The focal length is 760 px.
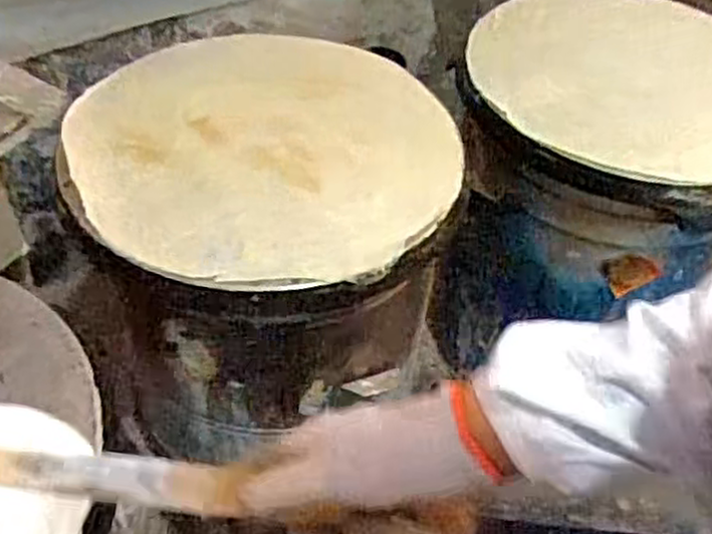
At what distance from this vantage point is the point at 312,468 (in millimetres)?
434

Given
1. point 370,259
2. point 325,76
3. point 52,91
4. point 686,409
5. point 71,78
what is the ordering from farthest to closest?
point 71,78
point 52,91
point 325,76
point 370,259
point 686,409

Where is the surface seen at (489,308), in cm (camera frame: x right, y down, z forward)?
(17.8, 5.6, 102.0)

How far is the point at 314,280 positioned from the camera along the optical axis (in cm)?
63.6

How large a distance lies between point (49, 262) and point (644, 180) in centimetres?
106.5

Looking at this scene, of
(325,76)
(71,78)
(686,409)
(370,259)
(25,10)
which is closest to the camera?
(686,409)

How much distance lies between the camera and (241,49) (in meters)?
0.83

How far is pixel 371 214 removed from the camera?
2.306 feet

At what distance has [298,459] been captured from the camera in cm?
44.5

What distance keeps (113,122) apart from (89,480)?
0.40 metres

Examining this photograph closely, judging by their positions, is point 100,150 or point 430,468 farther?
point 100,150

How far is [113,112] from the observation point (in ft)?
2.50

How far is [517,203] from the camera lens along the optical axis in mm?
864

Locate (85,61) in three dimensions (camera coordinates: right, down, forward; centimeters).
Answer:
(-44.0, -33.4, 124.2)

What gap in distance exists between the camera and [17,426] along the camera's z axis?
496mm

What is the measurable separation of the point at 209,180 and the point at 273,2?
29.48 inches

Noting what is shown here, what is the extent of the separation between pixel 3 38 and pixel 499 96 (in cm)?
77.8

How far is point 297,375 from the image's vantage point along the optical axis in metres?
0.76

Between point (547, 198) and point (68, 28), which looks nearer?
point (547, 198)

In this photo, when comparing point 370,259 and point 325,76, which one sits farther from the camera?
point 325,76

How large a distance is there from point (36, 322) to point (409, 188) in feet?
1.16

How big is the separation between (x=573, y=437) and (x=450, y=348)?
0.71 meters

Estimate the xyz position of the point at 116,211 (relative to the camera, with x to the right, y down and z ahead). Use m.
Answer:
(-0.208, -0.048, 0.663)
